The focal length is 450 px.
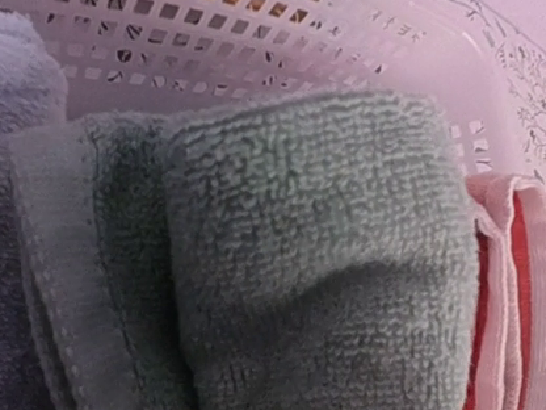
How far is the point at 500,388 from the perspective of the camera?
13.5 centimetres

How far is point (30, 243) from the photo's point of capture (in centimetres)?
6.0

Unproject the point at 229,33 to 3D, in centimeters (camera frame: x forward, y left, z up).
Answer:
(18.0, 1.8, 7.3)

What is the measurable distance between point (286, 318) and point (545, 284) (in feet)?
0.392

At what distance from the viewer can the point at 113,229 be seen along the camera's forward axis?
68 mm

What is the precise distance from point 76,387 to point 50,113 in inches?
2.29

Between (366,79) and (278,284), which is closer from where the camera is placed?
(278,284)

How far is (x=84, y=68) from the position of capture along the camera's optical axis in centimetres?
17.6

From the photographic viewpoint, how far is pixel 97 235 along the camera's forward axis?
0.216ft

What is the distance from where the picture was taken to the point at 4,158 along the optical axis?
7.6 centimetres

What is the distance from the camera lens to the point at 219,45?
18.6 centimetres

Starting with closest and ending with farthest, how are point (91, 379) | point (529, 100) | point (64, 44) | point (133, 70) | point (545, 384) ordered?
point (91, 379) < point (545, 384) < point (64, 44) < point (133, 70) < point (529, 100)

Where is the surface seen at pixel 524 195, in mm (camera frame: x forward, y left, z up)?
(140, -88, 4)

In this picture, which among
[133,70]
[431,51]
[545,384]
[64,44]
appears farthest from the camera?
[431,51]

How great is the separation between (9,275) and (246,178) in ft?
0.174

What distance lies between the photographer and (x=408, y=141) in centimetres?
6.6

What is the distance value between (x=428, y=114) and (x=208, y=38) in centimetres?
13.7

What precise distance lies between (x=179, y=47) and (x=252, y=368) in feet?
0.502

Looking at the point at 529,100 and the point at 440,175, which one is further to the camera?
the point at 529,100

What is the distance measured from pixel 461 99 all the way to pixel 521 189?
0.094 meters

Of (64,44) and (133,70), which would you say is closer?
(64,44)

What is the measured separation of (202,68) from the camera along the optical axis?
200mm

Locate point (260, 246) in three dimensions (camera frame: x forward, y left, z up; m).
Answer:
(0.061, 0.002, -0.006)
